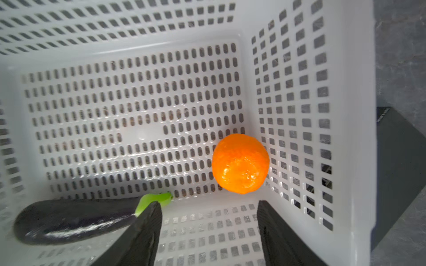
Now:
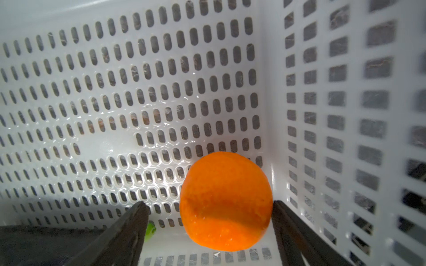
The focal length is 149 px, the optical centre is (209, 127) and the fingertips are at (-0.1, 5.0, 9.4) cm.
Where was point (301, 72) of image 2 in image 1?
[263, 87]
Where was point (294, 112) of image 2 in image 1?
[262, 110]
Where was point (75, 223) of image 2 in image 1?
[109, 196]
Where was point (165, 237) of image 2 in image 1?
[178, 204]
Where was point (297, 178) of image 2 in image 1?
[271, 153]
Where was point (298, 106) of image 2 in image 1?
[264, 106]
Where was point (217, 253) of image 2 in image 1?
[218, 210]
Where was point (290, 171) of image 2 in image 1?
[265, 147]
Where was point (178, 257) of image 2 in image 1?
[190, 216]
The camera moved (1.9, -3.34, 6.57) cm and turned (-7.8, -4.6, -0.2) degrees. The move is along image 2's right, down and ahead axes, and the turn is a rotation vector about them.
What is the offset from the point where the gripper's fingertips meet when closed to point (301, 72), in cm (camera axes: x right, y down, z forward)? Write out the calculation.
Match in image 1: (263, 87)
Lens distortion: small
Corrected for the turn = (263, 87) rotated by (7.8, 4.6, 0.2) degrees = (280, 63)
Parallax in x = 280 - 301 = -21 px
Pixels from centre = 280 - 209 = 71 px
Depth = (focal length * move right - pixels from centre * move ahead) / parallax = (149 * 1.9 - 71 * 6.57) / (-21) = (283.1 - 466.47) / (-21) = -183.37 / (-21) = 8.7 cm
Right of the camera: about 5.4 cm
Down from the camera: about -3.0 cm
Offset = (right, down, depth) - fingertips = (5.4, -3.0, 8.7) - (-0.1, 5.0, 9.4) = (5.5, -8.0, -0.7) cm
If I closed now, would that point be between the fingertips? no
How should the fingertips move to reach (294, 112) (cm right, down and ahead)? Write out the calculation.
Match in image 1: (262, 110)
Lens distortion: small
Corrected for the turn = (262, 110) rotated by (7.8, 4.6, 0.2) degrees = (278, 88)
Parallax in y = 88 - 112 = -24 px
Pixels from centre = 88 - 127 = -39 px
Depth = (focal length * move down - pixels from centre * move ahead) / parallax = (149 * (-3.34) - (-39) * 6.57) / (-24) = (-497.66 - (-256.23)) / (-24) = -241.43 / (-24) = 10.1 cm
Right of the camera = (x - centre x) * depth / focal length = (294 - 209) * 10.1 / 149 = 5.8 cm
Down from the camera = (y - centre y) * depth / focal length = (112 - 127) * 10.1 / 149 = -1.0 cm
Offset = (right, down, depth) - fingertips = (5.8, -1.0, 10.1) - (-0.1, 5.0, 9.4) = (5.9, -6.0, 0.7) cm
If I closed now, would that point be between the fingertips? no
